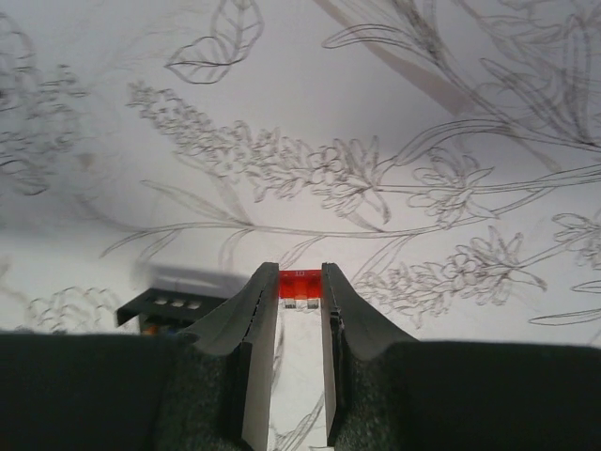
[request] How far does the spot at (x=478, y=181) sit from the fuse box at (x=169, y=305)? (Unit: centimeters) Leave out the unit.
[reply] 20.6
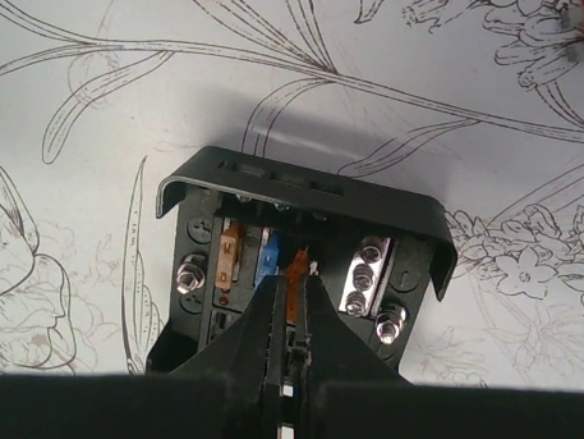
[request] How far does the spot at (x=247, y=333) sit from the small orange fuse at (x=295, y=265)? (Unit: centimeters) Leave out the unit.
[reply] 6.0
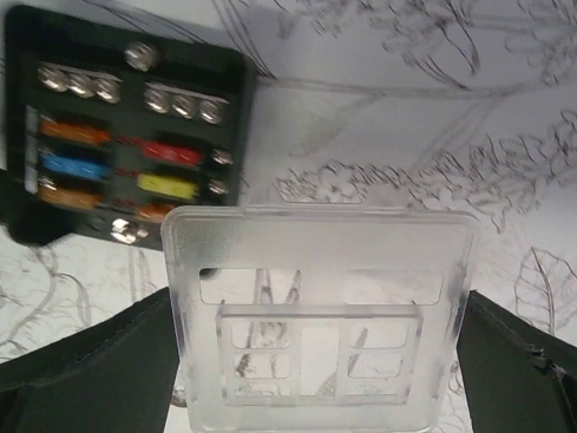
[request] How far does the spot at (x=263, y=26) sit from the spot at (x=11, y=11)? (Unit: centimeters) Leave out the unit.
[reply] 9.2
